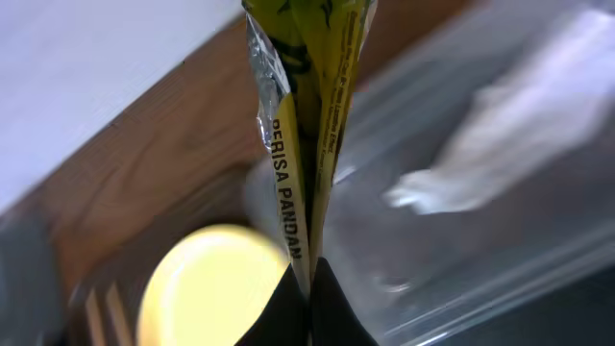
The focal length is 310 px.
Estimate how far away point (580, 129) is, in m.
0.212
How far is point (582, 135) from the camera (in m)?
0.215
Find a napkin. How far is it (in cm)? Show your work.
Pixel: (480, 164)
Edges: (482, 89), (549, 161)
Apparent size = sqrt((549 - 482)^2 + (161 - 89)^2) = 98 px
True size: about 7.1 cm
Distance = focal length * true size / apparent size = 310 * 7.1 / 98 = 22.5 cm
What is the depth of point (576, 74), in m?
0.215
